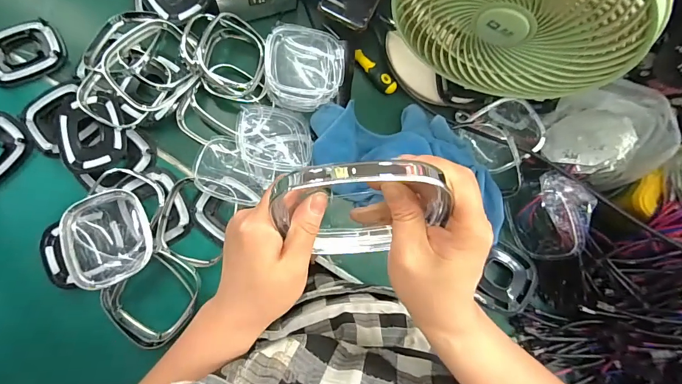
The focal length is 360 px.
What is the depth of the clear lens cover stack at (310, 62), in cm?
51.4
